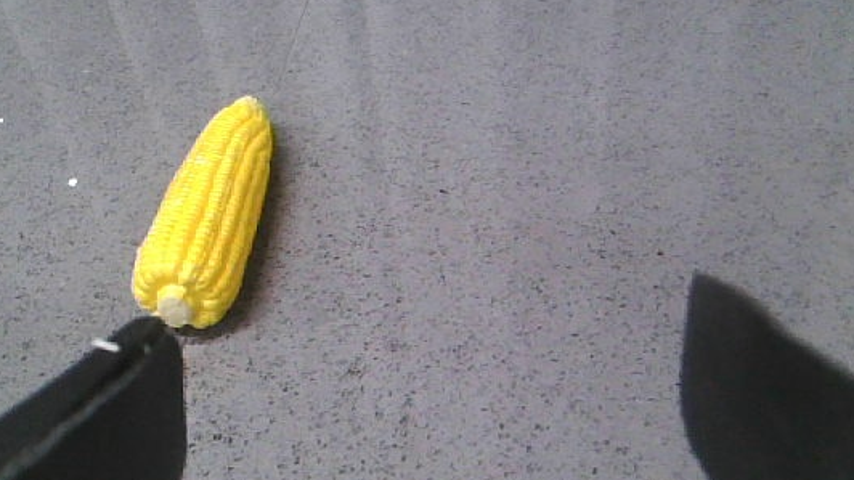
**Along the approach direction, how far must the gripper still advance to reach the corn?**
around 22.6 centimetres

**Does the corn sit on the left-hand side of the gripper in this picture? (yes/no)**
yes

